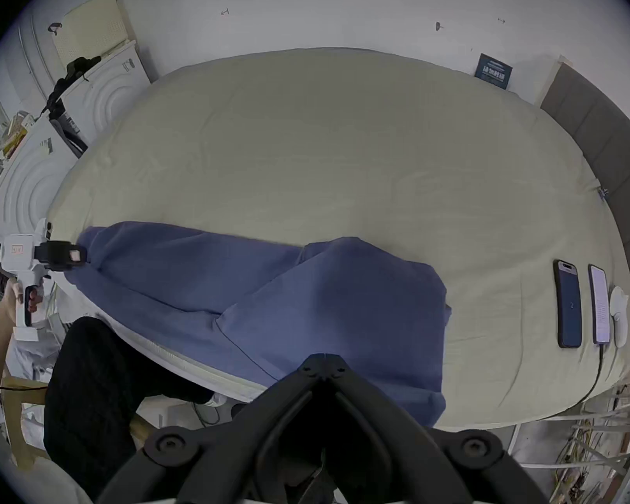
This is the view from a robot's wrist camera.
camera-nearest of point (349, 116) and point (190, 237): point (190, 237)
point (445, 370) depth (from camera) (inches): 7.7
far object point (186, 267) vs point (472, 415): point (186, 267)
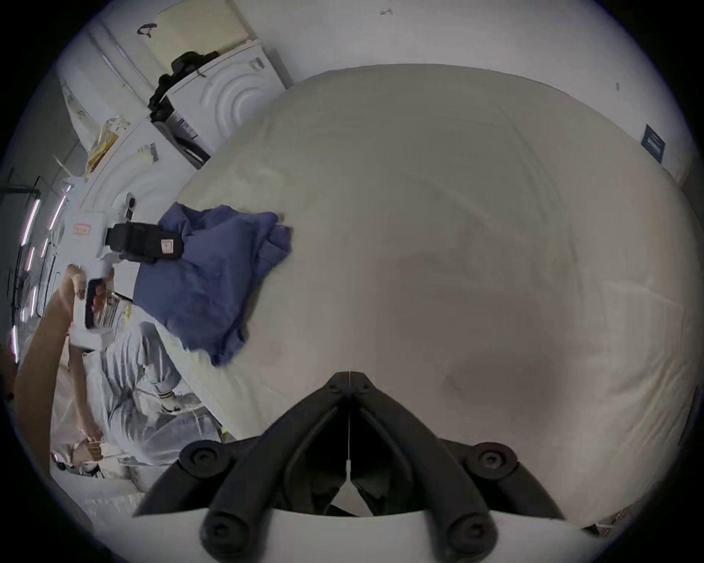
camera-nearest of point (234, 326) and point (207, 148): point (234, 326)
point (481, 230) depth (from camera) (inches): 6.4
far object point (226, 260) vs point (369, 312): point (226, 260)
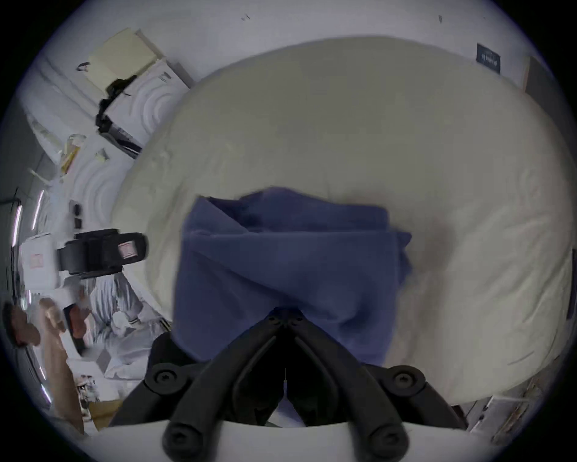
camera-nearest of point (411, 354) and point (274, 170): point (411, 354)
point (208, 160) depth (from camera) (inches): 11.3
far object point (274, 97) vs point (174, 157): point (174, 157)
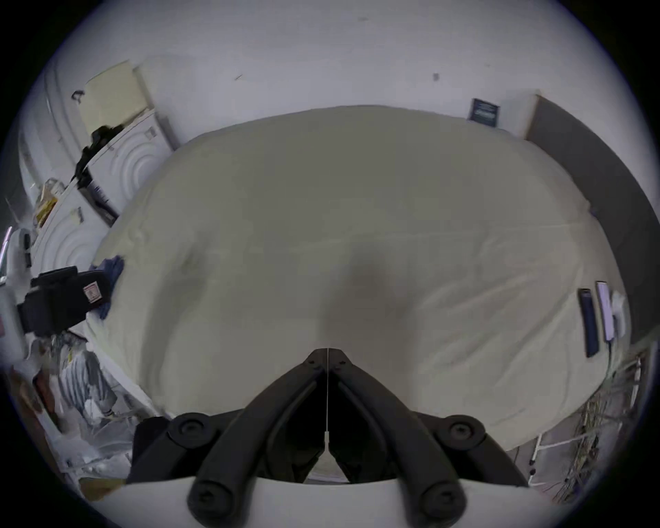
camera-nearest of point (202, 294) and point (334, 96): point (202, 294)
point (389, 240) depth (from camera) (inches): 10.8
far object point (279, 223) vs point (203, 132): point (203, 132)
